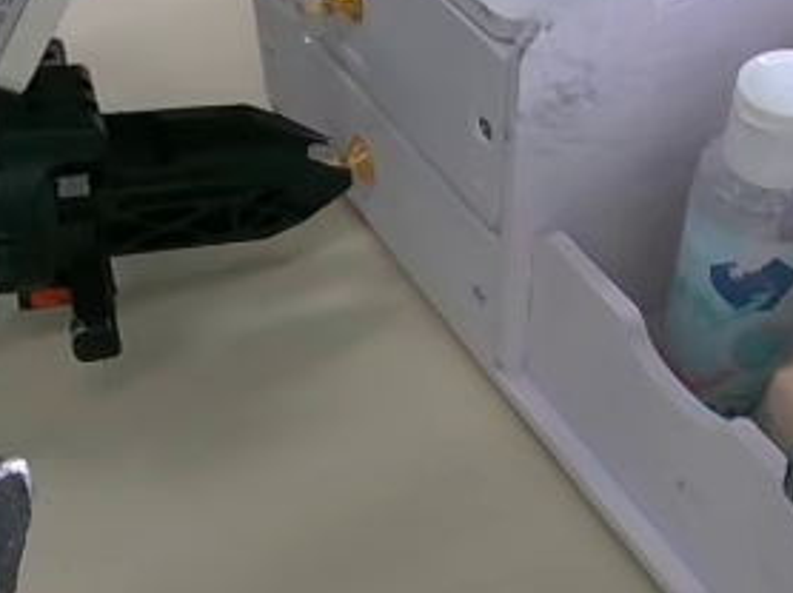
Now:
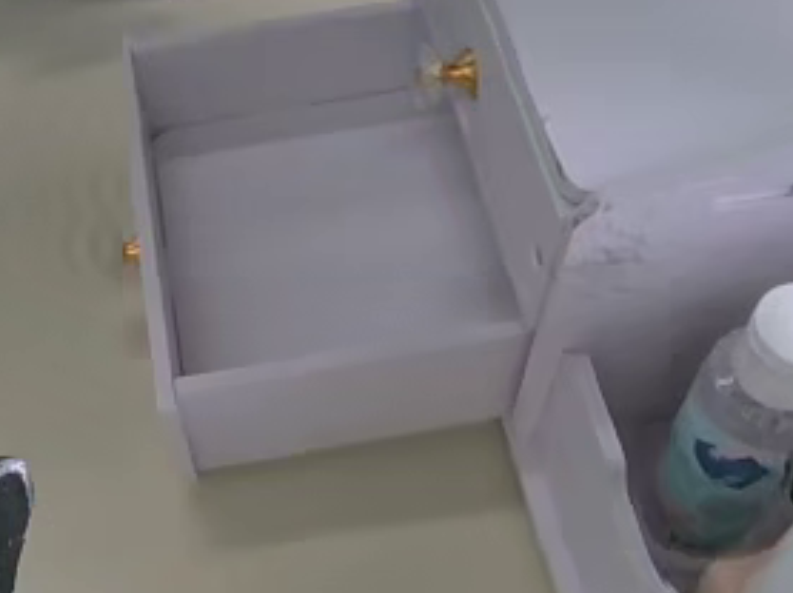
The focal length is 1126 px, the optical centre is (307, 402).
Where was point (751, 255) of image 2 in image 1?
[701, 68]
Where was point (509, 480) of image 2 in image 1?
[512, 415]
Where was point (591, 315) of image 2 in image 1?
[556, 176]
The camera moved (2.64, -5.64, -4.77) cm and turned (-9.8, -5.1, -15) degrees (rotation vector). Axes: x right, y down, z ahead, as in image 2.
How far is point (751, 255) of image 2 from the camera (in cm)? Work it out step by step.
Match in image 1: (701, 68)
Lens distortion: small
Corrected for the turn = (701, 68) rotated by (9.8, 5.1, 15) degrees = (954, -28)
Shift in y = -28 − 255 = -283 px
Pixels from centre = -28 − 402 = -430 px
Depth = (focal length × move down − pixels from centre × move ahead) / shift = (1126 × (-5.64) − (-430) × (-4.77)) / (-283) = (-6350.64 − 2051.1) / (-283) = -8401.74 / (-283) = 29.7 cm
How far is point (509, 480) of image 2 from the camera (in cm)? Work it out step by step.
Match in image 1: (512, 415)
Lens distortion: small
Corrected for the turn = (512, 415) rotated by (9.8, 5.1, 15) degrees = (634, 289)
Shift in y = 289 − 480 = -191 px
Pixels from centre = 289 − 402 = -113 px
Depth = (focal length × move down − pixels from centre × move ahead) / shift = (1126 × (-5.64) − (-113) × (-4.77)) / (-191) = (-6350.64 − 539.01) / (-191) = -6889.65 / (-191) = 36.1 cm
